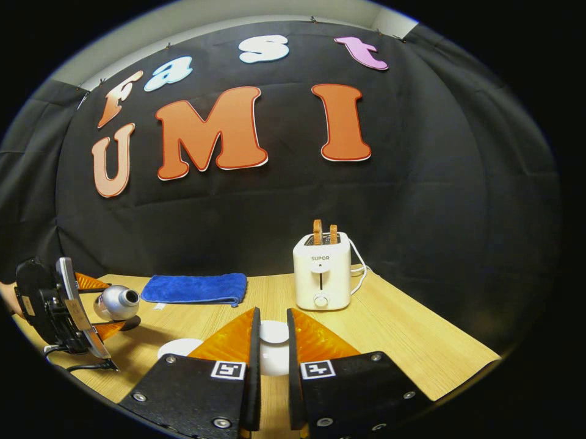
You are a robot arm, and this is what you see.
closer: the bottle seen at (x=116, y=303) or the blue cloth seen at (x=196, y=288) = bottle
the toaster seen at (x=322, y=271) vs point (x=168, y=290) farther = point (x=168, y=290)
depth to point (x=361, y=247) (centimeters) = 60.1
